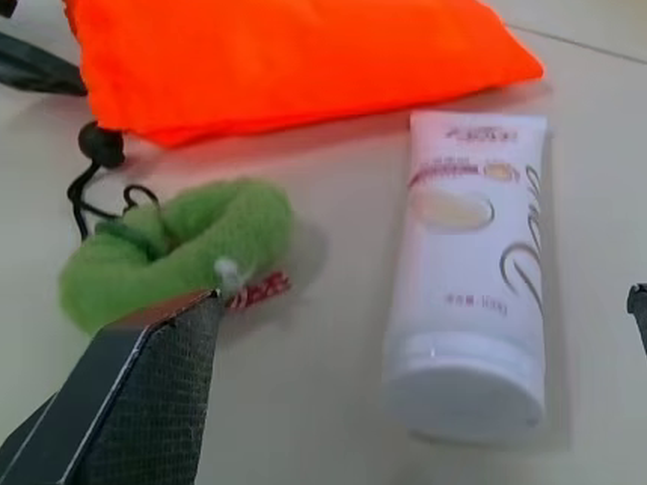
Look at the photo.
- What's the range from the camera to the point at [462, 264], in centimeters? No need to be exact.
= 17
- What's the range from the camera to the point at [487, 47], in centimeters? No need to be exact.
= 28
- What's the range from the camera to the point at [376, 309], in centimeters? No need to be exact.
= 20
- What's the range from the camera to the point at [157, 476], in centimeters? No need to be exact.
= 7
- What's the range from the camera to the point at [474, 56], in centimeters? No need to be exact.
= 28
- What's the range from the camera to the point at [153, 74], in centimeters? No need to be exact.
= 25
